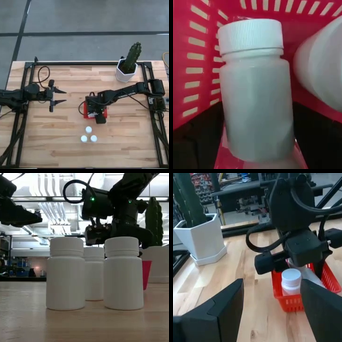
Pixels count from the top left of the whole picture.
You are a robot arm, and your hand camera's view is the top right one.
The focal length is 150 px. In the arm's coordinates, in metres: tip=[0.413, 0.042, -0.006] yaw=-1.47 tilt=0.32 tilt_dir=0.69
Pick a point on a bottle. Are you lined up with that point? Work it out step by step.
Bottle: at (253, 88)
Where the gripper would land: (260, 109)
Offset right in the picture ≈ -0.001 m
Offset up in the picture ≈ 0.018 m
Picture right, in the arm's axes = (cos(yaw), sin(yaw)) = (cos(-1.47), sin(-1.47)) = (0.101, -0.995)
Picture up, in the arm's axes = (-sin(yaw), cos(yaw)) = (0.995, 0.101)
Move = offset right * picture right + offset up * picture up = -0.001 * (0.101, -0.995) + 0.018 * (0.995, 0.101) = (0.018, 0.003) m
Goal = tip + move = (0.413, 0.042) + (0.018, 0.003) = (0.431, 0.045) m
Length of the move = sqrt(0.018^2 + 0.003^2) = 0.018 m
Lined up (within 0.02 m)? 0.018 < 0.02, so yes
